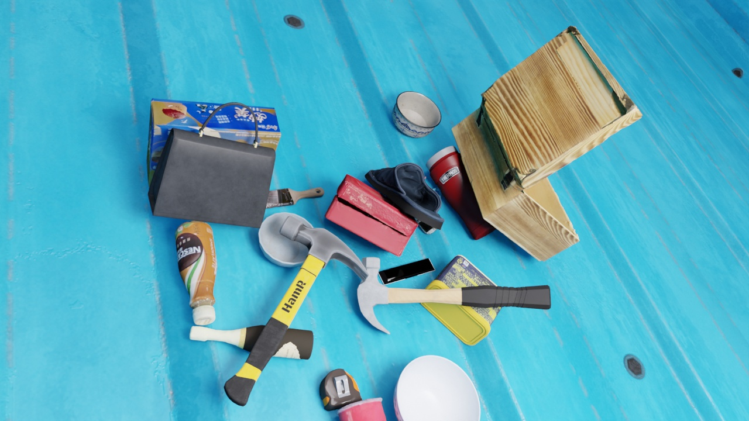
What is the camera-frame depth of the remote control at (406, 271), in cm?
103.4
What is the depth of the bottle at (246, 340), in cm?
82.6
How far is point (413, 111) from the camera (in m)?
1.234
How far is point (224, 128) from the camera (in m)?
0.899
